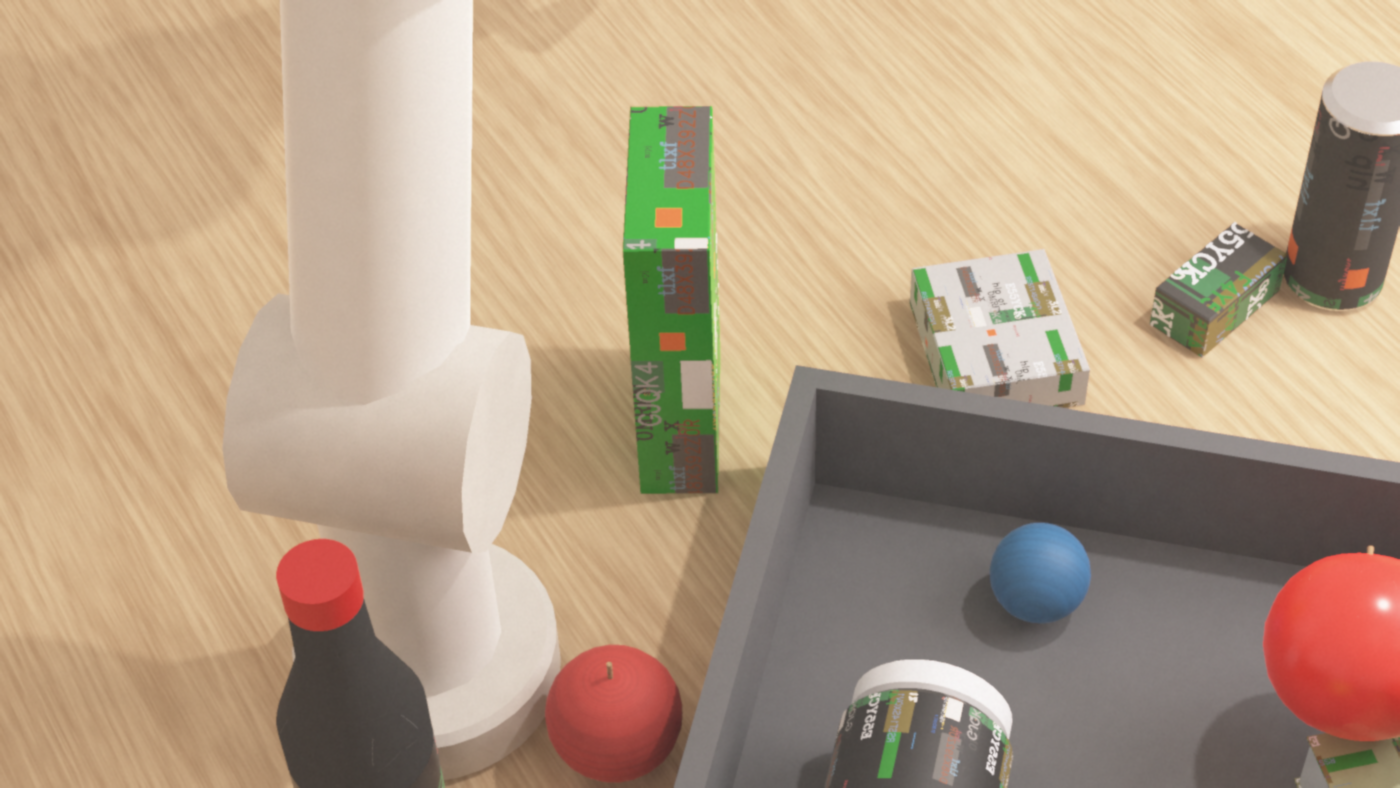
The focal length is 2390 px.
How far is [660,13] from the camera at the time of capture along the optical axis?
1438 millimetres

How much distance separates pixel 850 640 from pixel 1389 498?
0.844 ft

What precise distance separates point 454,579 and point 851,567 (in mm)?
222

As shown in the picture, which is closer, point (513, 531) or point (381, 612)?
point (381, 612)

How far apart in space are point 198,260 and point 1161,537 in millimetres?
541

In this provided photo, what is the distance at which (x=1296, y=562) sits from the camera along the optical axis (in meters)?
1.149

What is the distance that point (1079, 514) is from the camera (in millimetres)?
1161

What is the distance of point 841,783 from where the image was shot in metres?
1.004

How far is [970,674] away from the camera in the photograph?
103.0 cm

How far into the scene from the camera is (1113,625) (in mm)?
1130

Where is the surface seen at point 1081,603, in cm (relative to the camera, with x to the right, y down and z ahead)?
(18.2, 10.0, 113.9)

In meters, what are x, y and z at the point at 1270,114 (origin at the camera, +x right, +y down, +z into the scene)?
(0.326, -0.160, 1.364)

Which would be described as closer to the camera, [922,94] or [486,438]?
[486,438]

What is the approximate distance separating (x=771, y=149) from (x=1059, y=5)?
0.698 ft

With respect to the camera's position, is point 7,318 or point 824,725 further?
point 7,318

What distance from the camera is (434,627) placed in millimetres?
1040

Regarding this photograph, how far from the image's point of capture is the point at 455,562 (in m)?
1.019
